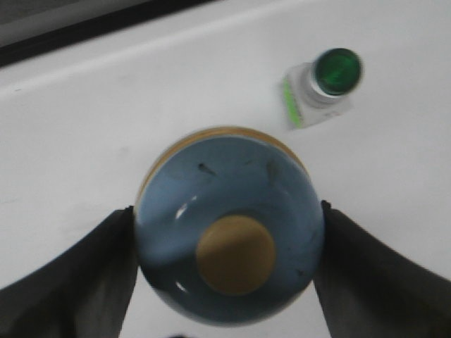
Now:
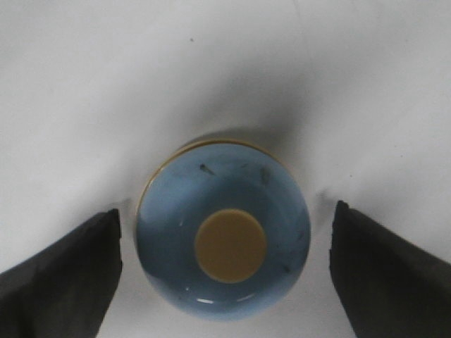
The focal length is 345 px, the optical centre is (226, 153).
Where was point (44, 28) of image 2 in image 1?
[399, 87]
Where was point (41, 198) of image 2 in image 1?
[371, 167]
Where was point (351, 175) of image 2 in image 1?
out of view
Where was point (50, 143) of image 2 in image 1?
[384, 142]
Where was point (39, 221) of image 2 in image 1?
[366, 178]
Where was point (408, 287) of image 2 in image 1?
on the gripper
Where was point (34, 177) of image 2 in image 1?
[371, 156]
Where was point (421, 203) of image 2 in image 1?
out of view
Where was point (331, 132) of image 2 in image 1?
out of view
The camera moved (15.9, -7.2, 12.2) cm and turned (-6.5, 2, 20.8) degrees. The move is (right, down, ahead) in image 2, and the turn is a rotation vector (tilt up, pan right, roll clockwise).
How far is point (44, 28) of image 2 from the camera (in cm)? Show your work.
Match in image 1: (399, 87)
Lens distortion: small
With the camera's turn undone = (399, 87) rotated by (6.5, -2, -20.8) degrees = (348, -10)
Parallax in x = 348 − 44 = 304 px
Pixels from centre = 348 − 226 = 122 px
Depth = (focal length × move right − pixels from centre × move ahead) ÷ parallax = (345 × 15.9 − 122 × 12.2) ÷ 304 = (5485.5 − 1488.4) ÷ 304 = 3997.1 ÷ 304 = 13.1 cm
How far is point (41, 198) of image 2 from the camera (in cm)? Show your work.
Match in image 1: (371, 167)
Lens distortion: small
With the camera's turn undone = (371, 167) rotated by (6.5, -2, -20.8) degrees = (347, 79)
Parallax in x = 347 − 41 = 306 px
Pixels from centre = 347 − 226 = 121 px
Depth = (focal length × move right − pixels from centre × move ahead) ÷ parallax = (345 × 15.9 − 121 × 12.2) ÷ 306 = (5485.5 − 1476.2) ÷ 306 = 4009.3 ÷ 306 = 13.1 cm
